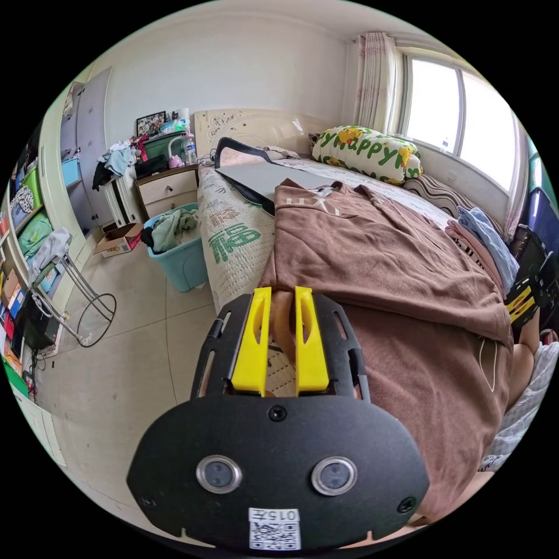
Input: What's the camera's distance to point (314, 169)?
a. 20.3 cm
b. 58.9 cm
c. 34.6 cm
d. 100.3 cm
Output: d.
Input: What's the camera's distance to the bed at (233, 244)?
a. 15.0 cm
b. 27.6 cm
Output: b.
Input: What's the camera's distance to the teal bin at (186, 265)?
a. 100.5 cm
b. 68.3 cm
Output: b.
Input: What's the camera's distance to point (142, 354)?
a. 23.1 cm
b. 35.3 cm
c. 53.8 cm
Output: c.
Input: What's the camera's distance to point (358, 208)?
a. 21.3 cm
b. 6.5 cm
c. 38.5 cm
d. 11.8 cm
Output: c.
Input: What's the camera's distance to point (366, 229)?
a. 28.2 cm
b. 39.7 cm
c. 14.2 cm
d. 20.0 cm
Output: a.
